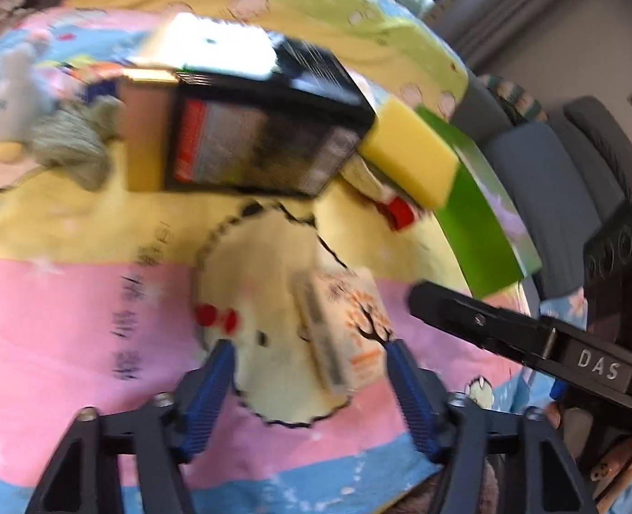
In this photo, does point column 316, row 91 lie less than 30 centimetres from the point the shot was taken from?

Yes

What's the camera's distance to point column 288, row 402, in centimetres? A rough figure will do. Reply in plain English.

Point column 288, row 402 sits 14 centimetres from the camera.

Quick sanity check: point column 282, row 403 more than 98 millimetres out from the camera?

Yes

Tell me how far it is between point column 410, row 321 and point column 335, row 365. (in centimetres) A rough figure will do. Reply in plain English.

The direct distance between point column 410, row 321 and point column 335, row 365 works out to 10 centimetres.

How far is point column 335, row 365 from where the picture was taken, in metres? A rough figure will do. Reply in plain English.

From the viewpoint of this photo, point column 335, row 365 is 0.14 metres away.

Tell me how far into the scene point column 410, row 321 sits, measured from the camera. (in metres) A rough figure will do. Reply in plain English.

From where the picture was taken, point column 410, row 321 is about 0.22 metres away.

